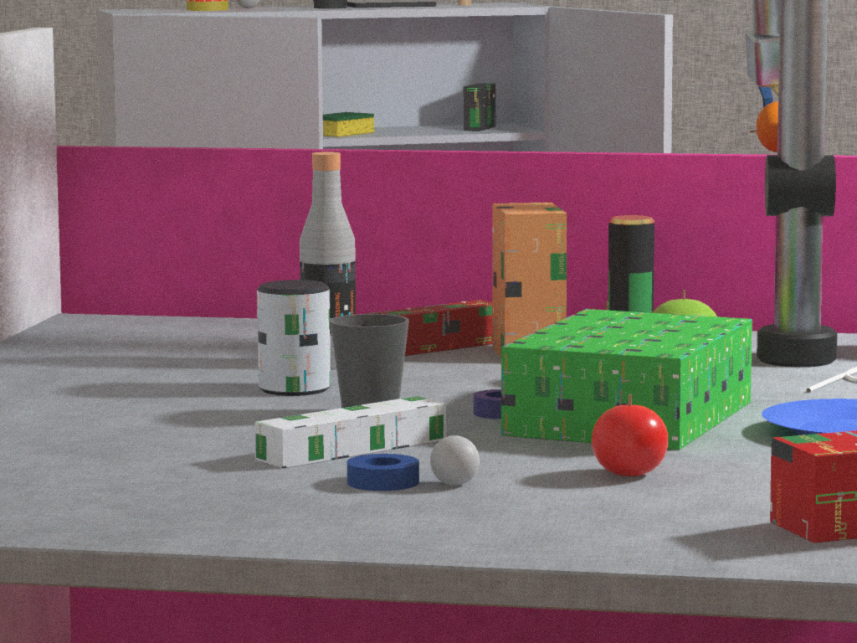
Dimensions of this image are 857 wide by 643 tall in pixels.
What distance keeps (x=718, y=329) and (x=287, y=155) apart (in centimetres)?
79.6

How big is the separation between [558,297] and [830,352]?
0.300 meters

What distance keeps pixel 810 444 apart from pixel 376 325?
0.615 meters

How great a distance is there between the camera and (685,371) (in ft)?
7.589

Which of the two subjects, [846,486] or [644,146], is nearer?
[846,486]

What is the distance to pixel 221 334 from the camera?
294.4 cm

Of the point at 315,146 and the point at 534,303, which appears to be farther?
the point at 315,146

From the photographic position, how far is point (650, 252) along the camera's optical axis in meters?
2.915

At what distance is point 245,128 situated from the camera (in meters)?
3.900

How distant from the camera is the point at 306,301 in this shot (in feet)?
8.395

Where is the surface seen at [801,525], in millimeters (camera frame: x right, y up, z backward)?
(295, -161, -1992)

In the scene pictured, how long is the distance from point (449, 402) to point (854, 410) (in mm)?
404

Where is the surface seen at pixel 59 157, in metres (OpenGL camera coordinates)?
(-0.458, 0.203, -3.125)

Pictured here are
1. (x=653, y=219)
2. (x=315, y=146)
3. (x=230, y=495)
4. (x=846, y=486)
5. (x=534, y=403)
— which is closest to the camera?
(x=846, y=486)

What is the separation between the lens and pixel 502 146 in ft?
14.314

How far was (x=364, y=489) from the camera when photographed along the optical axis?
2.162 meters

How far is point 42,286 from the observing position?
3.041 metres
